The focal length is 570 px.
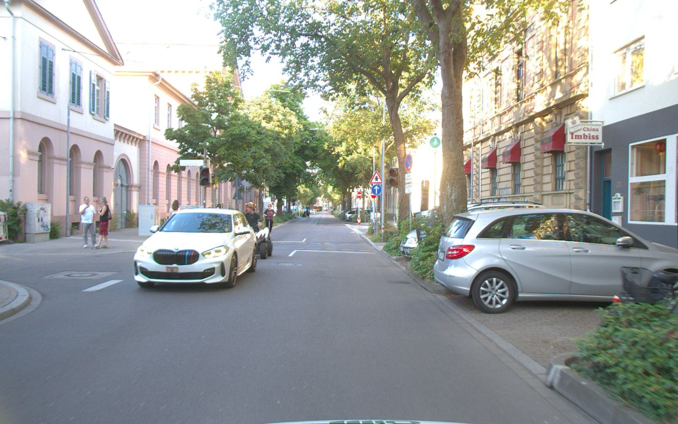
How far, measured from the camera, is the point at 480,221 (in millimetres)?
9001

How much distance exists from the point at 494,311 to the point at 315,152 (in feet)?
195

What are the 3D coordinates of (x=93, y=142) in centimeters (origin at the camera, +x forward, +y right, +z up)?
(2758, -1215, 304)

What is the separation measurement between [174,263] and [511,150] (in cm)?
1867

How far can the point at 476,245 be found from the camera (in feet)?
28.9

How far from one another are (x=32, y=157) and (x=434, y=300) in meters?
18.3

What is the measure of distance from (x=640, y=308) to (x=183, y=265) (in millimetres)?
7680

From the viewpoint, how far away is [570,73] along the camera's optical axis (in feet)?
66.1

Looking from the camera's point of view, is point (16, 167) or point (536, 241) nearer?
point (536, 241)

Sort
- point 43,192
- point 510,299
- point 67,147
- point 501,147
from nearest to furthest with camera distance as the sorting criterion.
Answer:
1. point 510,299
2. point 43,192
3. point 67,147
4. point 501,147

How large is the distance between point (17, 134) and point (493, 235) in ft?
62.9

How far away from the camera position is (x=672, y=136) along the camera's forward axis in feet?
47.4

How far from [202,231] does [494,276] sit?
231 inches

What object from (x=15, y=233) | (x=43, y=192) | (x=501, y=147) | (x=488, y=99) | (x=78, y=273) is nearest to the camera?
(x=78, y=273)

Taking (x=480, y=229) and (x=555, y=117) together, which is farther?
(x=555, y=117)

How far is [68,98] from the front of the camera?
81.9 ft

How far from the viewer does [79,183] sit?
86.6ft

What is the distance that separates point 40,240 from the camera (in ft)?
71.3

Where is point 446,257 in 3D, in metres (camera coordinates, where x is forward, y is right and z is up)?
(9.24, 1.65, -0.76)

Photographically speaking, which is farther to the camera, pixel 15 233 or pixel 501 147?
pixel 501 147

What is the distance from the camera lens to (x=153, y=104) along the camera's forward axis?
3729cm

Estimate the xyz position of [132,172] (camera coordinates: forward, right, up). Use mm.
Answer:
(34461, -12836, 2053)

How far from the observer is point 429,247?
12.6 metres
